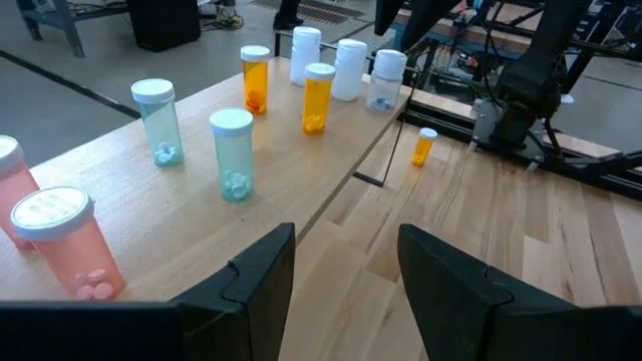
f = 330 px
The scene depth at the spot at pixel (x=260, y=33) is 3.677 m.
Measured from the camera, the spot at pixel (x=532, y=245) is 0.433 m away.
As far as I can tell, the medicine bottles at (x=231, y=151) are 0.205 m from the camera.
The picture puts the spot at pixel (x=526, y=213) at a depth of 0.484 m.
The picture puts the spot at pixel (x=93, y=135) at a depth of 1.895 m.
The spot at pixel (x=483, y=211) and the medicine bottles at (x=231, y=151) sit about 0.406 m from each other.
